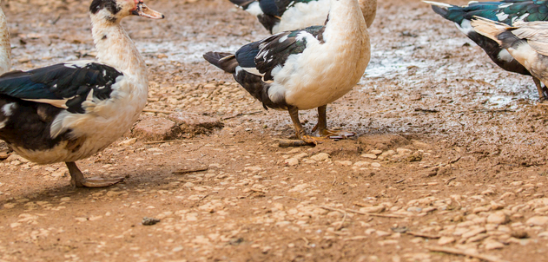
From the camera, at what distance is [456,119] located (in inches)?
216

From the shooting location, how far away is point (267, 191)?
14.2 feet

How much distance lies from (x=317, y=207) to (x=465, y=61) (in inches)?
138

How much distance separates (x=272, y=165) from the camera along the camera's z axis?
4.77m

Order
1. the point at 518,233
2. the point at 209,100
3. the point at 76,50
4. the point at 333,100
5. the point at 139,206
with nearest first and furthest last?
the point at 518,233, the point at 139,206, the point at 333,100, the point at 209,100, the point at 76,50

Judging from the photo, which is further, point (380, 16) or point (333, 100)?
point (380, 16)

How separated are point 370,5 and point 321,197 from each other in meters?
2.97

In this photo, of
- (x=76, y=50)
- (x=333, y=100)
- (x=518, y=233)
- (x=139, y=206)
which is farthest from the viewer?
(x=76, y=50)

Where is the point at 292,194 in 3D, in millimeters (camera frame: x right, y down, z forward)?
(112, 389, 4251)

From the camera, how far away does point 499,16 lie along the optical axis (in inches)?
237

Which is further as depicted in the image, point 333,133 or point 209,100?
point 209,100

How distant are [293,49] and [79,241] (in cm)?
205

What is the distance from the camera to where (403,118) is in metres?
5.59

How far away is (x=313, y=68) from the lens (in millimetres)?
4804

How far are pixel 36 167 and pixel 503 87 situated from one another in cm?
402

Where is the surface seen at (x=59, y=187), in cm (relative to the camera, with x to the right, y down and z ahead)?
(-142, 38, 464)

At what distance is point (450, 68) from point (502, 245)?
11.5 feet

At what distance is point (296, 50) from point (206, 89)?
176cm

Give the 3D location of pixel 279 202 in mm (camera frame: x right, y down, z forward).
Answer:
(31, 425, 4140)

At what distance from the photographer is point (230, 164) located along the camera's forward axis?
484 centimetres

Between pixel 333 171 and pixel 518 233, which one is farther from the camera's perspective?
pixel 333 171

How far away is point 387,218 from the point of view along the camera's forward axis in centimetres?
387

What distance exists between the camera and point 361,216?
3.91 metres
